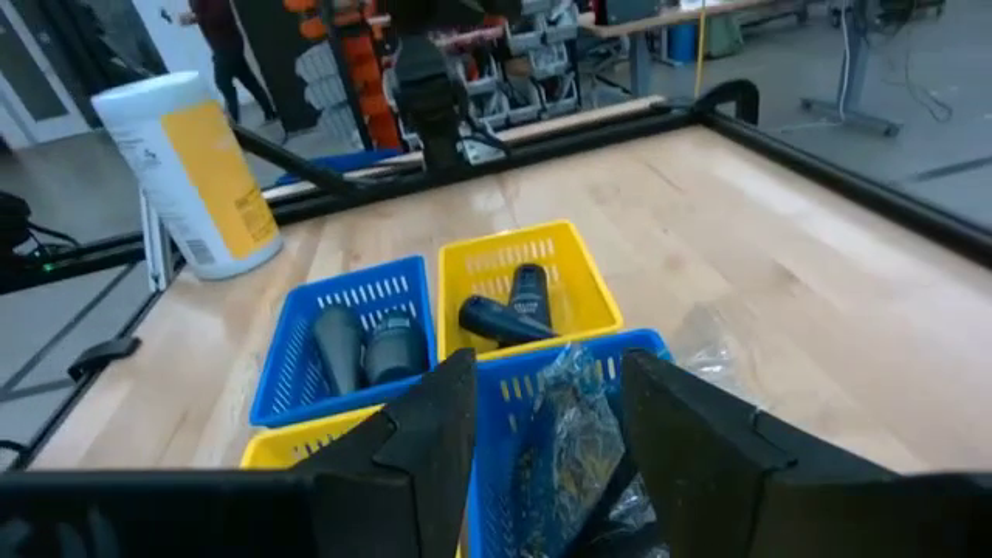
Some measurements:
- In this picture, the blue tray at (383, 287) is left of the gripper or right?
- left
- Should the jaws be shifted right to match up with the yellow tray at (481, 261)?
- no
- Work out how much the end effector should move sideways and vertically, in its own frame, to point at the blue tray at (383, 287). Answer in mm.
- left 106mm; down 94mm
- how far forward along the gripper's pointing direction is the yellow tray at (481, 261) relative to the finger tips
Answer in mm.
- 306mm
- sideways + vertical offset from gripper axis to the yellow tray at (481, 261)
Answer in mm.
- left 26mm; down 76mm
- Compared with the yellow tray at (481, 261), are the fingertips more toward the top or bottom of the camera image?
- bottom
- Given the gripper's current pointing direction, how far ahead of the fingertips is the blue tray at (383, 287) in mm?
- 292mm
